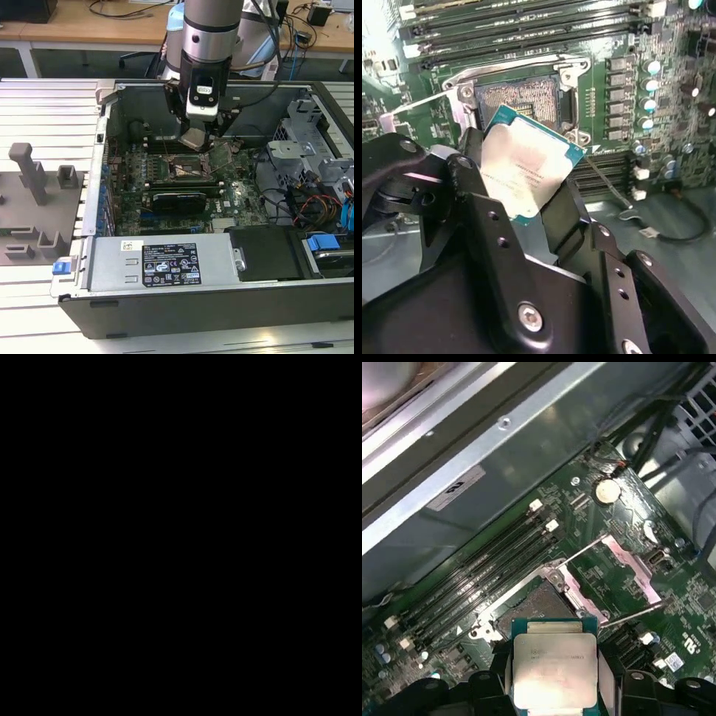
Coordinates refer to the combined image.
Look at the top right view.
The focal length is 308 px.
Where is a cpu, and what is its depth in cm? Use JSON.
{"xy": [525, 166], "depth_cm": 14.3}
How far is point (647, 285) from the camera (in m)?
0.104
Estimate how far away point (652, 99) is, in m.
0.223
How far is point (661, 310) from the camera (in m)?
0.098
